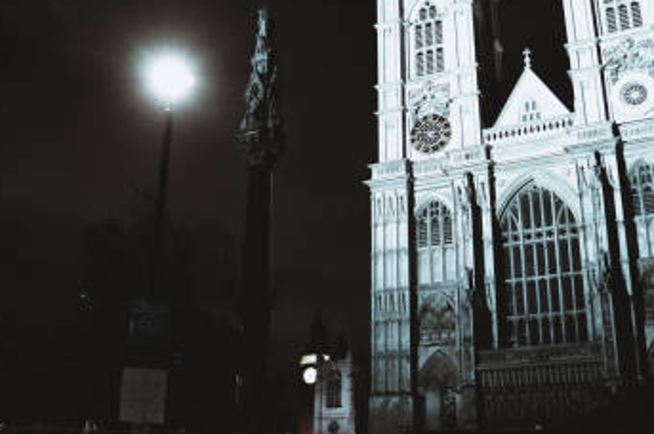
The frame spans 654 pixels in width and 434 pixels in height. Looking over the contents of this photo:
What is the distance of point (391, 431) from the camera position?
104ft

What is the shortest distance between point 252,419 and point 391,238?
28.0 m

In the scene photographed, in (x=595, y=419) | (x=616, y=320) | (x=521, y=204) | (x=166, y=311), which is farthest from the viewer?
(x=521, y=204)

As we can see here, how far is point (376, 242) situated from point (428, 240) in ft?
9.18

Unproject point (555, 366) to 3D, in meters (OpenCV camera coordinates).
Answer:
(10.22, 6.64, 29.22)

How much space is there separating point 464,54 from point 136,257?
852 inches

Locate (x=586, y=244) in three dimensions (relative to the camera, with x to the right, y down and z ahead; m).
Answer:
(12.41, 1.29, 31.11)

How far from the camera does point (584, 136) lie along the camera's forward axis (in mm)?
32427

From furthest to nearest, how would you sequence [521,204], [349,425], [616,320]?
1. [349,425]
2. [521,204]
3. [616,320]

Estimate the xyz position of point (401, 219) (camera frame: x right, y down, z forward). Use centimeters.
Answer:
(409, 12, 3559)

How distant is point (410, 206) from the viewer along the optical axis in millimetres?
35942

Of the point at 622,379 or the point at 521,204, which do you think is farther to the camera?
the point at 521,204

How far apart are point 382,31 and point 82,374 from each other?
2688 cm

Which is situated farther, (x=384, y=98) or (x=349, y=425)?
(x=349, y=425)

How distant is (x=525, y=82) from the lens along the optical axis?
37149 millimetres

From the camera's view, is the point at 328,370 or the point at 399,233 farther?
the point at 328,370

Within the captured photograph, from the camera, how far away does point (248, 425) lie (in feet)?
26.2

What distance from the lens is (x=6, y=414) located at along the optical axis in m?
23.4

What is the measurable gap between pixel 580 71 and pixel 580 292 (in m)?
11.6

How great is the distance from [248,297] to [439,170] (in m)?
29.5

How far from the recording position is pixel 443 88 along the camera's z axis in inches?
1492

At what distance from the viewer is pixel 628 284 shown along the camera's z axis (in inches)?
1171

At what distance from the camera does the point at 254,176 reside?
824 cm
